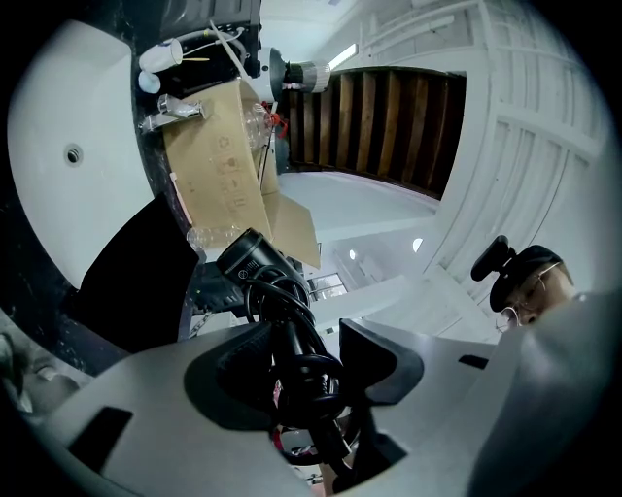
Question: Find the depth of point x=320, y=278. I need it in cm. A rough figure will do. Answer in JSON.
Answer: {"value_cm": 679}

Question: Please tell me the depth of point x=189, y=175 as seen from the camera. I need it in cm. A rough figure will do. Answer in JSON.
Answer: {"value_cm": 34}

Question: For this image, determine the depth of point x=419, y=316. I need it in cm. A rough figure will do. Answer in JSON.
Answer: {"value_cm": 172}

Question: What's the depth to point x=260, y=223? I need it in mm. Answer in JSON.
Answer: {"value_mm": 482}

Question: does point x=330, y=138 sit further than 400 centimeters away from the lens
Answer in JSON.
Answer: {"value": false}

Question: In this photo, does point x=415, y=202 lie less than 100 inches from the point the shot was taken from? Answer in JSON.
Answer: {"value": true}

